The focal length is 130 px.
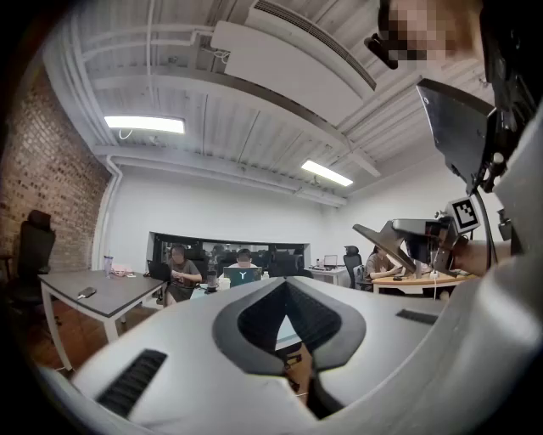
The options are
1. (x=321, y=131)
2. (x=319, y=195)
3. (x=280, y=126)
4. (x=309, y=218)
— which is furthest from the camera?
(x=309, y=218)

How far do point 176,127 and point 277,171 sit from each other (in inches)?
82.02

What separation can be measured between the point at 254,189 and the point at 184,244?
1847 mm

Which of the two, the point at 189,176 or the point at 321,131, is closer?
the point at 321,131

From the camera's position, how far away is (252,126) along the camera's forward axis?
1656 mm

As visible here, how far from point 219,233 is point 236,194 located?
0.892 m

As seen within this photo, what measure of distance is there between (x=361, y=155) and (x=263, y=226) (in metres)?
2.369

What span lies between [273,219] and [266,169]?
113.9cm

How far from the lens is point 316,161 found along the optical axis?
94.83 inches

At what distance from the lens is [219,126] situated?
1594 mm

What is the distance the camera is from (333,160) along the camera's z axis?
2347 millimetres

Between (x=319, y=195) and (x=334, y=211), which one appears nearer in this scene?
(x=319, y=195)

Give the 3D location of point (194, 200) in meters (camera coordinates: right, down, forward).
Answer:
(-1.522, -0.301, 2.236)

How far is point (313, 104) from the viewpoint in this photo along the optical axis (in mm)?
1078

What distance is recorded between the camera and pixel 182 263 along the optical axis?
141.6cm

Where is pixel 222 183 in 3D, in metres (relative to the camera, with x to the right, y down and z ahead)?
(-1.072, -0.688, 2.552)

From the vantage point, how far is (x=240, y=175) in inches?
80.58

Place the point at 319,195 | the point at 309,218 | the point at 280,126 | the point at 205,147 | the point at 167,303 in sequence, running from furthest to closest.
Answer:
1. the point at 309,218
2. the point at 319,195
3. the point at 205,147
4. the point at 280,126
5. the point at 167,303

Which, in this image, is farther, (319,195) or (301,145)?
(319,195)

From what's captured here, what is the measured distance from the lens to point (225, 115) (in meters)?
1.435

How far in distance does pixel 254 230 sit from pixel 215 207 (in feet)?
3.048

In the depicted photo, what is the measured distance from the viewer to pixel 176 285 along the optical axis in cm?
127.6

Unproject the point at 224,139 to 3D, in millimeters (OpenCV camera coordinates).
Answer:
(-816, -1278, 1866)
